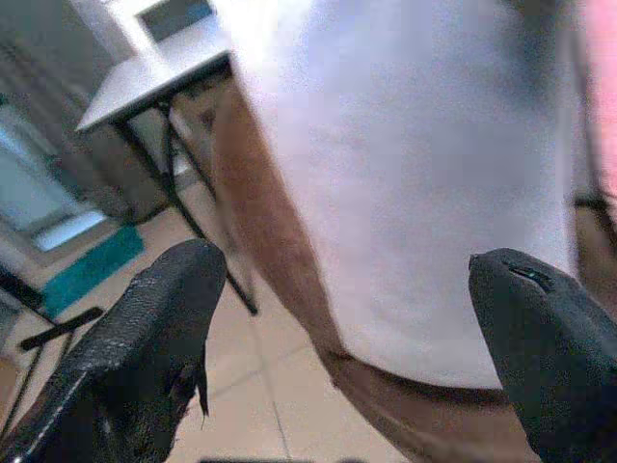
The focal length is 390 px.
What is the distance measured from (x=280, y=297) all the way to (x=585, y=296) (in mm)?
406

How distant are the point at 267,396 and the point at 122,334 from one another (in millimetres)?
999

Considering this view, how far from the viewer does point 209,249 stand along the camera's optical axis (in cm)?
9.3

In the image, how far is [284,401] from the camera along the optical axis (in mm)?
946

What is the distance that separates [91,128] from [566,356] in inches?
36.54

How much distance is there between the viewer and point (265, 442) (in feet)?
2.95

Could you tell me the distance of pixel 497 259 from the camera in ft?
0.30

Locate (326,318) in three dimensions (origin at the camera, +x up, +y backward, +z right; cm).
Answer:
(-10.4, -46.3, 1.3)

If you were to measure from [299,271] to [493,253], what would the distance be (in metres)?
0.36

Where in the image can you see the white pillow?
[424,164]

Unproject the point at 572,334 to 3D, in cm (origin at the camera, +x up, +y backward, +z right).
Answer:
(-1.7, -6.4, 4.2)

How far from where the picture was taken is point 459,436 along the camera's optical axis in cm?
45.6

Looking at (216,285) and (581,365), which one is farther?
(216,285)

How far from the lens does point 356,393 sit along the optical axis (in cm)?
55.3

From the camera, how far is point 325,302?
1.486 ft

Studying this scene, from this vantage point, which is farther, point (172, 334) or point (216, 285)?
point (216, 285)

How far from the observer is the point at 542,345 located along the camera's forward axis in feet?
0.23
